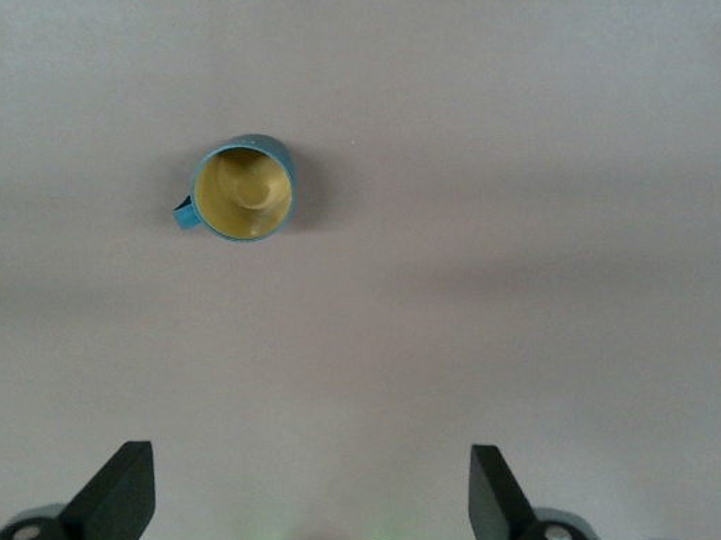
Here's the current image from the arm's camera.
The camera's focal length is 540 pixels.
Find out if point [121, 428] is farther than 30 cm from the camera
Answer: yes
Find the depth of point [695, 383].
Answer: 64.7 cm
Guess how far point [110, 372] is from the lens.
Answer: 59.0 cm
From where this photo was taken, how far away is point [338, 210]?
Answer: 54.1 cm
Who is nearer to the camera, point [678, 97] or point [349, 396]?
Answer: point [678, 97]
